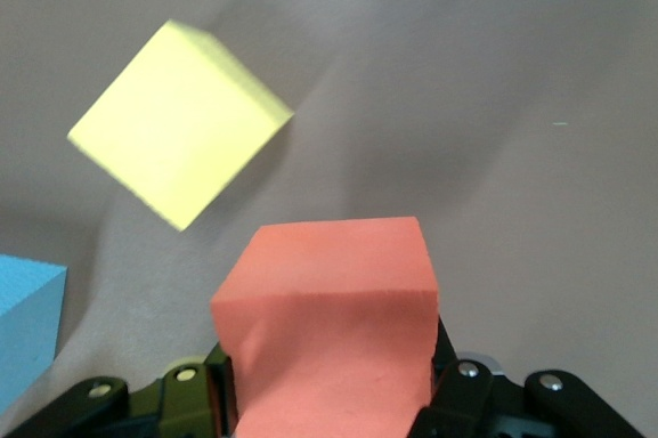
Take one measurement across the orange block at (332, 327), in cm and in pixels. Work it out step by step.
Actual size ~ 5.8 cm
Opposite edges: (216, 327), (437, 327)
Size in pixels = 437 - 216 = 221 px
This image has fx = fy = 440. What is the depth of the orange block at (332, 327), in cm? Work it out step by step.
Distance = focal length * actual size / size in pixels = 440 * 5.8 / 221 = 11.5 cm
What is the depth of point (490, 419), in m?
0.10
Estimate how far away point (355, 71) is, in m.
0.24
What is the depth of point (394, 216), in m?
0.26
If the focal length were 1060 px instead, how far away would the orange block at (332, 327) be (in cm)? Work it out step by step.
Distance = focal length * actual size / size in pixels = 1060 * 5.8 / 221 = 27.8 cm
